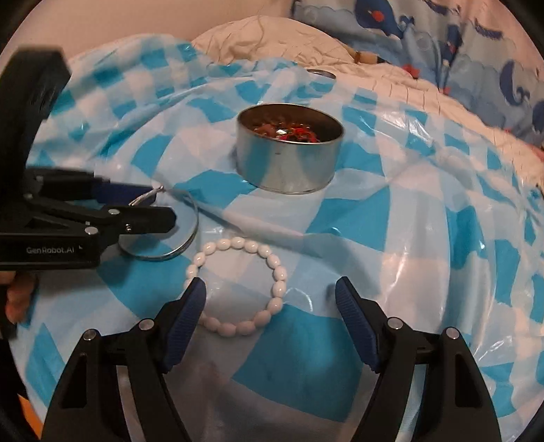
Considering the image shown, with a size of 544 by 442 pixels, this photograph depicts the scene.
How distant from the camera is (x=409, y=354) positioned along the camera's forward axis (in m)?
0.050

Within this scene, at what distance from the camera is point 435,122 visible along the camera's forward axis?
0.998ft

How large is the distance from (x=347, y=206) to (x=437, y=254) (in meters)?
0.074

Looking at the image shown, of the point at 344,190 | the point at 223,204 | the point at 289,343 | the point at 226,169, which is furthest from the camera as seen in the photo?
the point at 226,169

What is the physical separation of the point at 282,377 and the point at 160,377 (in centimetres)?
5.7

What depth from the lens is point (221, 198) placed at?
0.499ft

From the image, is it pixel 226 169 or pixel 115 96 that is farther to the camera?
pixel 115 96

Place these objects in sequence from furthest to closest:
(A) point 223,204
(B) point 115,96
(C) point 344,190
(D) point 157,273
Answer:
(B) point 115,96 → (C) point 344,190 → (A) point 223,204 → (D) point 157,273

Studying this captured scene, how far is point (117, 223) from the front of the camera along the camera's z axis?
9.2cm

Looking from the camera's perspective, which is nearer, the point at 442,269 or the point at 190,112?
the point at 442,269

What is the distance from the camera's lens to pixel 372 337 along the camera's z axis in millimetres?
65

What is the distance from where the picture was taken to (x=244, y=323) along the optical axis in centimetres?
10.4

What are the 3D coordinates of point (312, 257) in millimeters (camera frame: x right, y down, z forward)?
(25, 23, 132)

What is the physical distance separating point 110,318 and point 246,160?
6.15 inches

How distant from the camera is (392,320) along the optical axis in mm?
70

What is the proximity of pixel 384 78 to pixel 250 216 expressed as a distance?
0.755m

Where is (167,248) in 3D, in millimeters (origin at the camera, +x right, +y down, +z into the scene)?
(-73, 19, 136)

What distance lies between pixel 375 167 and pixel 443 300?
0.150 m

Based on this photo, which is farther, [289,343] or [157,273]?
[157,273]

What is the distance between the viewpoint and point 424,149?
0.256 metres

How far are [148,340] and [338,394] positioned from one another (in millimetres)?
84

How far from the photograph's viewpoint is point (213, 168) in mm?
198

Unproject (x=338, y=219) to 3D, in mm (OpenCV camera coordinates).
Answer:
(42, -1, 129)
